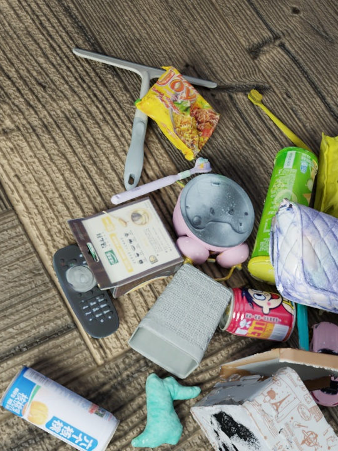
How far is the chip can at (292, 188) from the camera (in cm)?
88.4
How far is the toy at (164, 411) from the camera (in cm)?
73.4
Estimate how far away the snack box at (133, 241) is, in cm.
79.1
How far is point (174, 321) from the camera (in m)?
0.71
